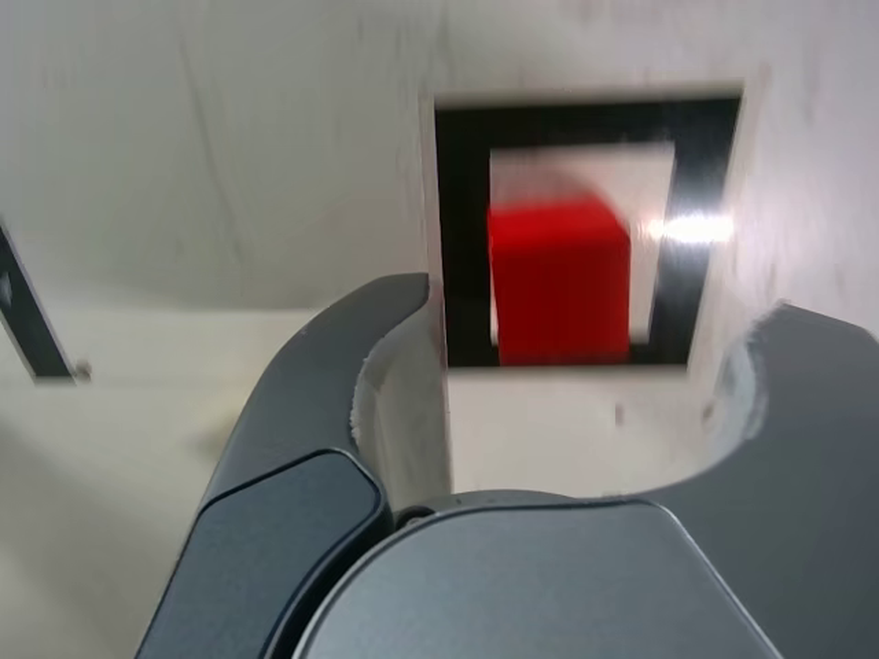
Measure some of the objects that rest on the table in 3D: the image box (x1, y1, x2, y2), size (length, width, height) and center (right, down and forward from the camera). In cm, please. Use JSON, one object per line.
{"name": "red cube", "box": [488, 196, 630, 365], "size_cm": [4.4, 4.0, 3.7], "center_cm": [3.9, -1.7, 18.0]}

